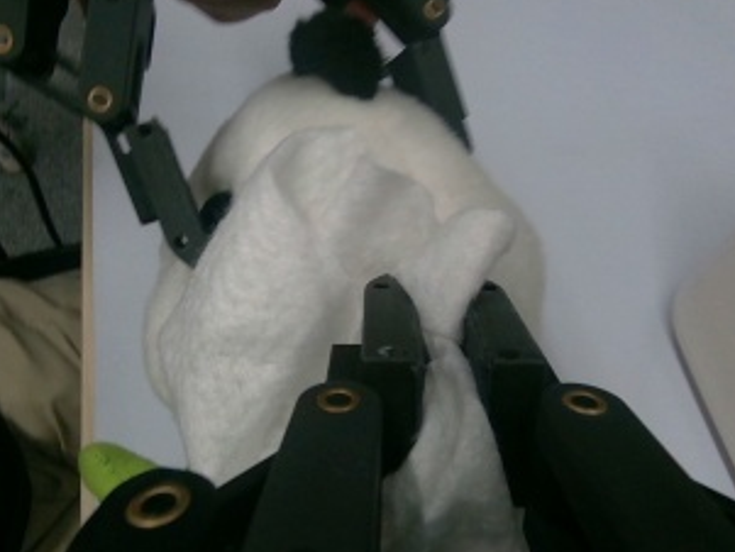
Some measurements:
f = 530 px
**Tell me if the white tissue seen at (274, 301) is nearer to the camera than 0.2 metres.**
Yes.

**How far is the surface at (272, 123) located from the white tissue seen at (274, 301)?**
0.069 metres.

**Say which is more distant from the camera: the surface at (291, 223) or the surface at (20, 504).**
The surface at (20, 504).

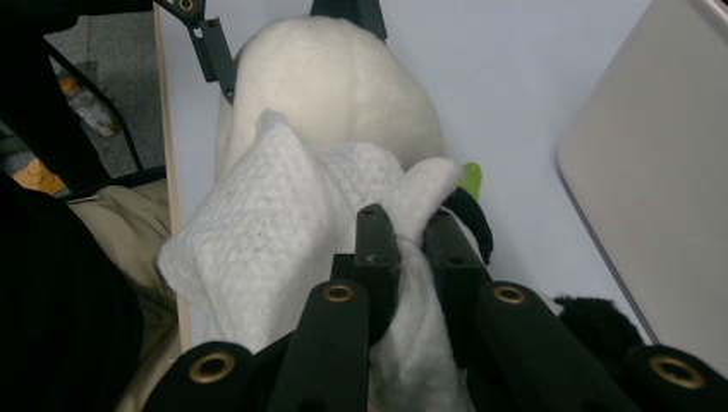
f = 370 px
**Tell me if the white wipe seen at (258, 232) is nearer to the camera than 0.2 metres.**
Yes.

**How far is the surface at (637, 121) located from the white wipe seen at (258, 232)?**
0.206 metres.

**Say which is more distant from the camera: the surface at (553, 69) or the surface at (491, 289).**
The surface at (553, 69).

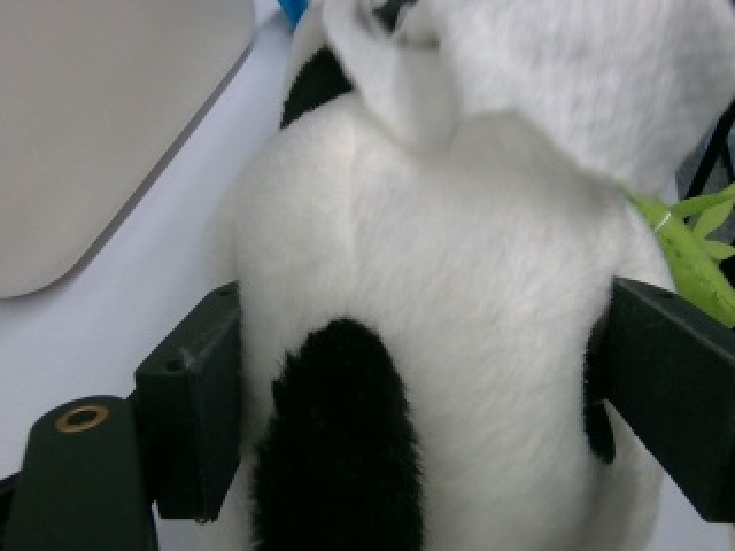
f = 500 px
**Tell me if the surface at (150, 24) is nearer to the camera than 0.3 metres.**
Yes.

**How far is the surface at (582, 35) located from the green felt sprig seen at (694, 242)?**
0.078 metres.

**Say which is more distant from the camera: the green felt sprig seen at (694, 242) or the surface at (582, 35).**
The green felt sprig seen at (694, 242).

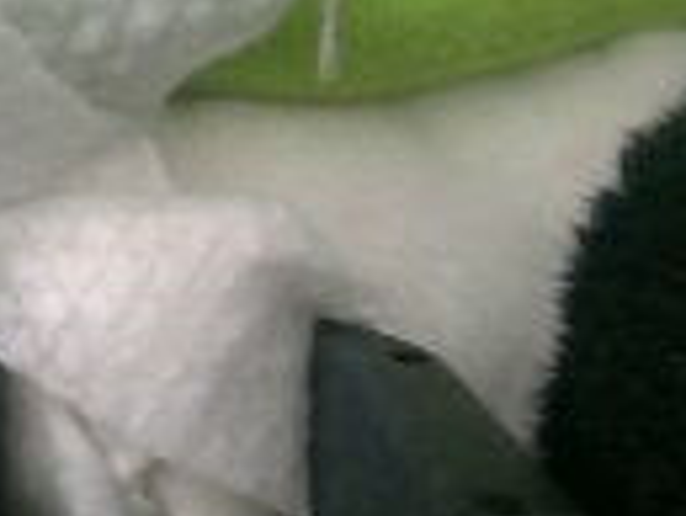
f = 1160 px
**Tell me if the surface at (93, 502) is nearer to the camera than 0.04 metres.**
No.

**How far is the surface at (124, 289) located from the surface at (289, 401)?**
0.019 metres.

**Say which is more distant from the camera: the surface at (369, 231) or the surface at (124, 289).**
The surface at (369, 231).

